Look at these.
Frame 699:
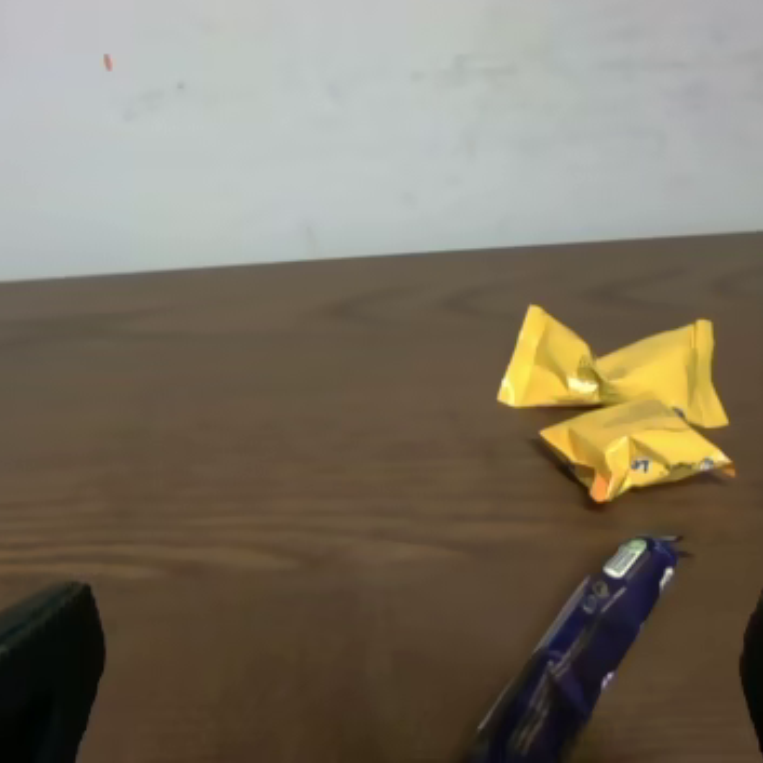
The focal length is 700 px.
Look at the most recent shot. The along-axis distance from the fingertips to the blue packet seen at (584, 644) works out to 3.9 inches.
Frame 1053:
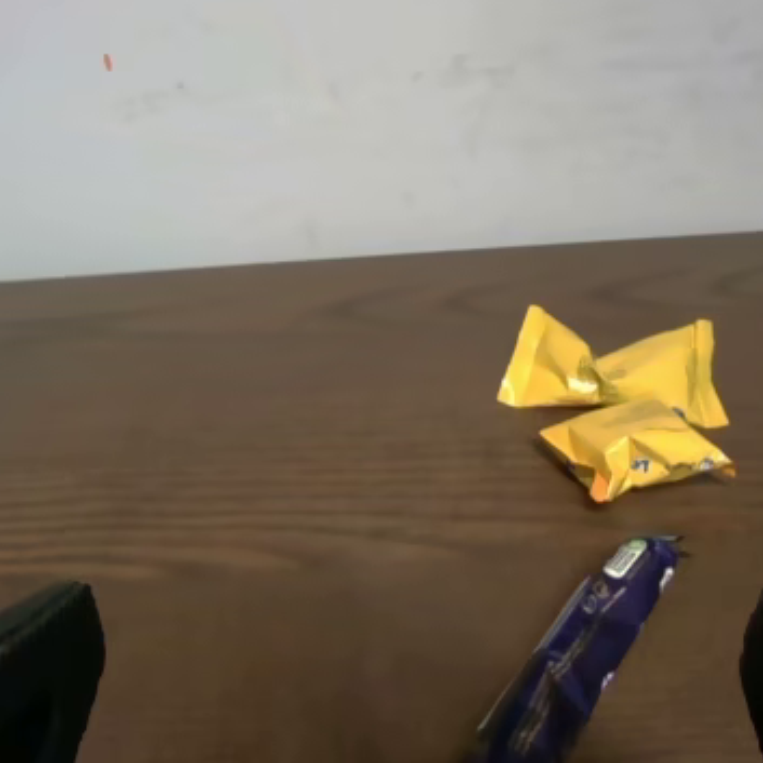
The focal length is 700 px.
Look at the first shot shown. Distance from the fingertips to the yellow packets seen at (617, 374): 12.3 inches.
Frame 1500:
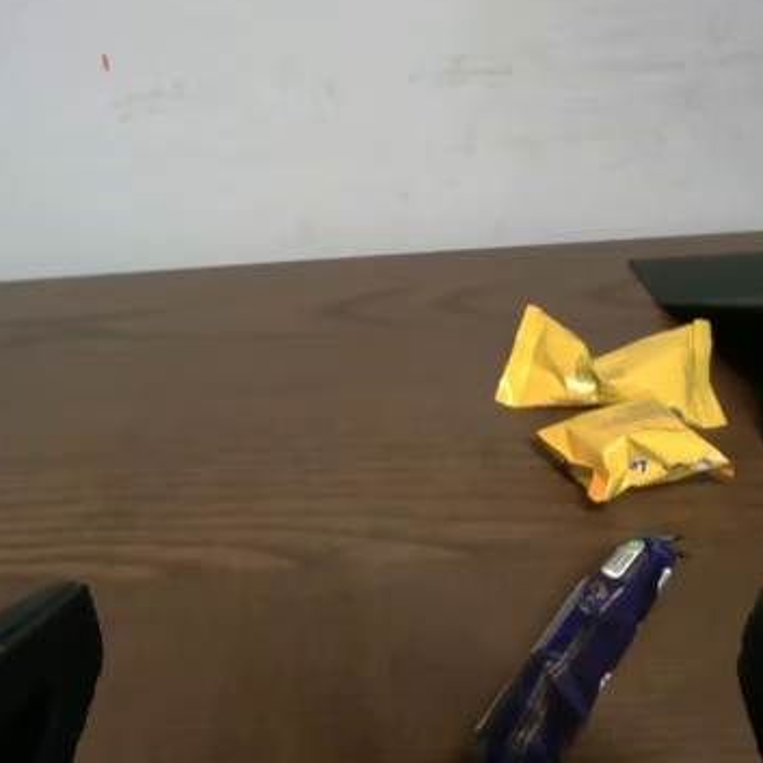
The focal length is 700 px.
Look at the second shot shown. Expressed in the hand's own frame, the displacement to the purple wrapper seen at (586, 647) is 2.3 inches right, 4.4 inches down and 3.9 inches forward.
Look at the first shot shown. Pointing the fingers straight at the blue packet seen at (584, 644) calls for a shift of 2.3 inches right and 4.4 inches down.
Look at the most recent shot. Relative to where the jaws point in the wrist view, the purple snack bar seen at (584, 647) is 4.9 inches down.
